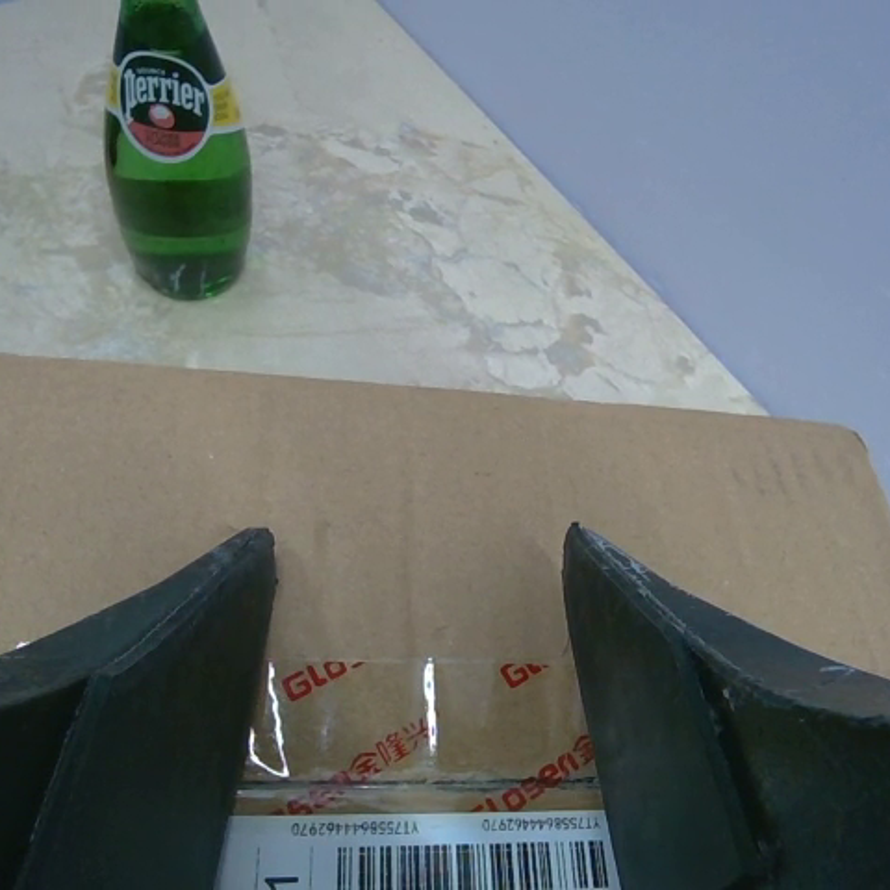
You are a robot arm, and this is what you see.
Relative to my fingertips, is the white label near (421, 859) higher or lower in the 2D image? lower
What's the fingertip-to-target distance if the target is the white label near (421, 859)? 0.057 meters
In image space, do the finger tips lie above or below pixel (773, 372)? below
